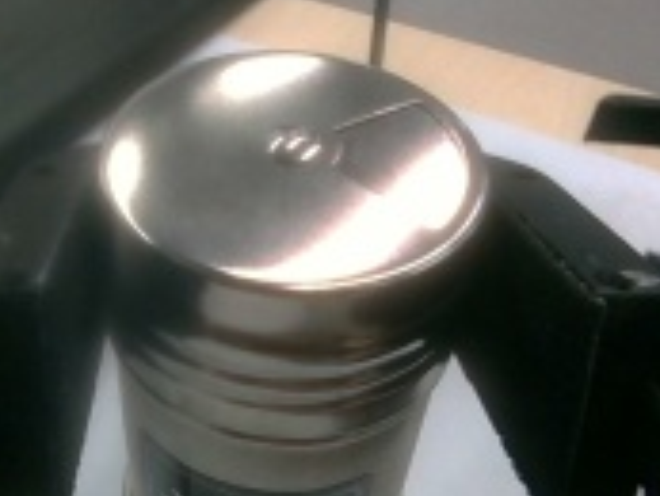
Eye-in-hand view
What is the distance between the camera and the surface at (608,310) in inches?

~2.9 inches

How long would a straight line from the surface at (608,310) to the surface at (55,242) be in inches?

~1.9 inches

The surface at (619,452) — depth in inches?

~3.2 inches

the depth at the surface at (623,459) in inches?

~3.2 inches

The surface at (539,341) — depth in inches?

~3.3 inches

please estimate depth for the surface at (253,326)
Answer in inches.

~2.7 inches

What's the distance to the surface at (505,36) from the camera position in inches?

~76.8 inches

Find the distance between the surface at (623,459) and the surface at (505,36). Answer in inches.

~77.6 inches

